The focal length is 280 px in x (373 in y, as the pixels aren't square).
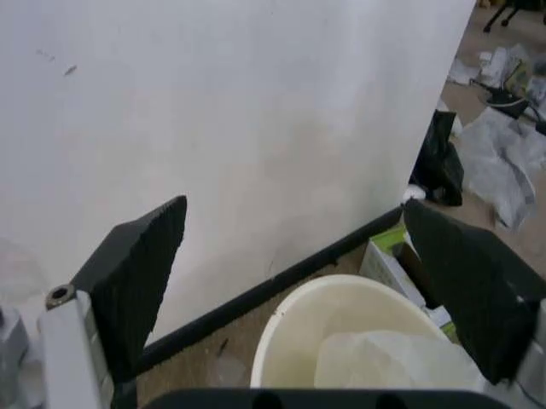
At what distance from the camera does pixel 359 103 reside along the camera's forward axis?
0.542m

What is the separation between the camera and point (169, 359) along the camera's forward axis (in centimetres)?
56.9

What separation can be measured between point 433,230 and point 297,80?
36.9 centimetres

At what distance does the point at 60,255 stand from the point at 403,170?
0.777 meters

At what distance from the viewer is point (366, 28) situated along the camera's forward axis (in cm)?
46.4

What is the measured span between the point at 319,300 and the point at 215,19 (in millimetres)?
306

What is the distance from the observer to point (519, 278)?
0.076 meters

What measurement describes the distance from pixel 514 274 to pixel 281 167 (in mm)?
438

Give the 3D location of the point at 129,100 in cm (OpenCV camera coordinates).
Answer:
(-16.5, -9.4, 32.3)

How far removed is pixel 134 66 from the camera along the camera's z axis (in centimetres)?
31.0

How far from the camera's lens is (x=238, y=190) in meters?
0.477

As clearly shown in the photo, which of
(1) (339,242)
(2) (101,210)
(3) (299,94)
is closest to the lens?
(2) (101,210)

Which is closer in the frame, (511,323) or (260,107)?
(511,323)

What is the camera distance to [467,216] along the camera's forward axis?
93.2 cm

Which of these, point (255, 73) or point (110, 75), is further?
point (255, 73)

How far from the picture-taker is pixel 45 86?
0.277m

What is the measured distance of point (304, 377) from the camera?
1.367 ft

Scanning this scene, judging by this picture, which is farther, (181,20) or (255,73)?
(255,73)

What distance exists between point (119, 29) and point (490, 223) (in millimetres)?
1105

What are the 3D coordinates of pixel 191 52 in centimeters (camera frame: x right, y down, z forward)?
(-9.6, -14.1, 33.5)

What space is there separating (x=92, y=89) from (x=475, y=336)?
357mm

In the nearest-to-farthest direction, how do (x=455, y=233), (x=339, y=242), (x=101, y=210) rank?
1. (x=455, y=233)
2. (x=101, y=210)
3. (x=339, y=242)

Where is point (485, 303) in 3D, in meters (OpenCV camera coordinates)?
(0.063, 0.021, 0.082)
